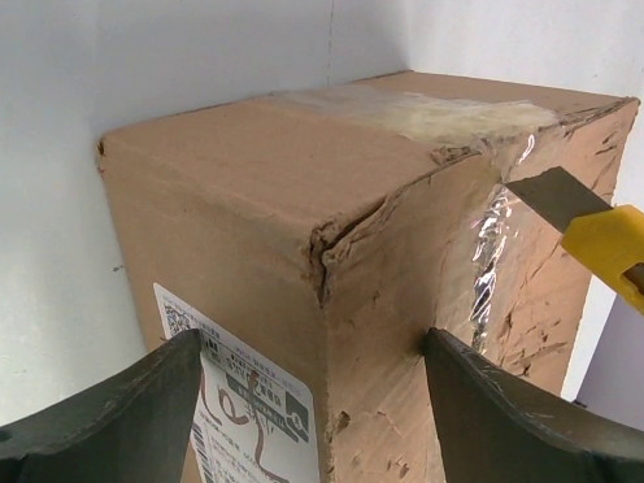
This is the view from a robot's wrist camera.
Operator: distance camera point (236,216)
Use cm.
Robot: The depth is 11.0 centimeters.
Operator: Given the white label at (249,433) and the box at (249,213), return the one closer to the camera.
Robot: The box sits closer.
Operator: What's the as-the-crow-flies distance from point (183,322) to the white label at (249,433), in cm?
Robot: Roughly 3.9 centimeters in a straight line.
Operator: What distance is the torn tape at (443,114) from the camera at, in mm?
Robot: Roughly 165 millimeters.
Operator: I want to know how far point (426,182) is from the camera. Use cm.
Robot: About 11.7 centimeters.
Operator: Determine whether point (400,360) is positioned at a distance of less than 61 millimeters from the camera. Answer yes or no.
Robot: no
